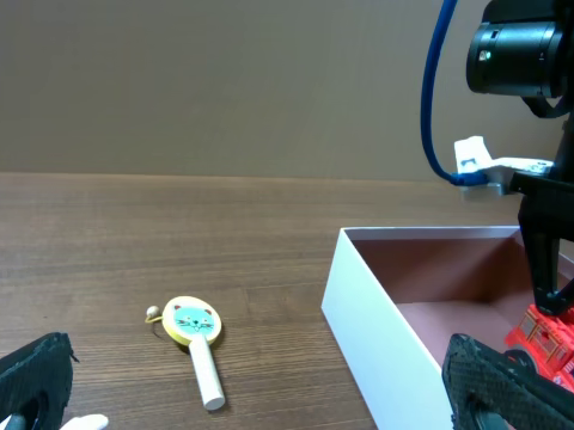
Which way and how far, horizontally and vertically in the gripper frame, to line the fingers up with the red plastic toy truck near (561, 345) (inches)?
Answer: Right 8.6 inches, down 5.3 inches.
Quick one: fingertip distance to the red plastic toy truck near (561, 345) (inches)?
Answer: 11.5 inches.
